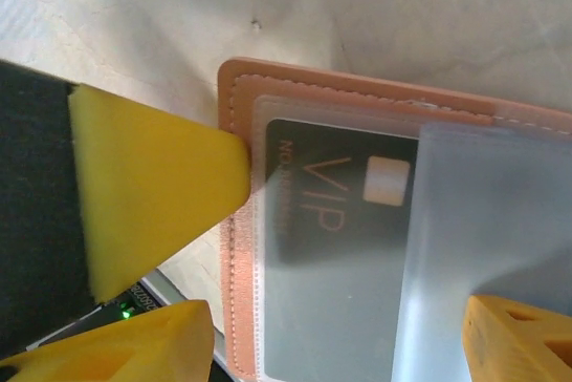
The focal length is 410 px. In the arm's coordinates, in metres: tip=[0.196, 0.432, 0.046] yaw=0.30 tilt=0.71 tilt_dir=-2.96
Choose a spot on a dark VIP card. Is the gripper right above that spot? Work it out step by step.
Dark VIP card: pixel (314, 216)
Where the gripper would land: (368, 293)
Gap right in the picture ≈ -0.013 m
Gap up in the picture ≈ 0.019 m
Picture right, in the arm's axes = (cos(yaw), sin(yaw)) = (cos(0.30), sin(0.30)) = (0.955, 0.296)
Picture up, in the arm's axes = (-sin(yaw), cos(yaw)) = (-0.296, 0.955)
Move = gap right * picture right + gap up * picture up = -0.013 * (0.955, 0.296) + 0.019 * (-0.296, 0.955) = (-0.018, 0.014) m
New position = tip + move = (0.196, 0.432) + (-0.018, 0.014) = (0.178, 0.446) m
Distance to move = sqrt((-0.018)^2 + 0.014^2) = 0.023 m
Lined up (within 0.02 m)? 0.023 >= 0.02, so no
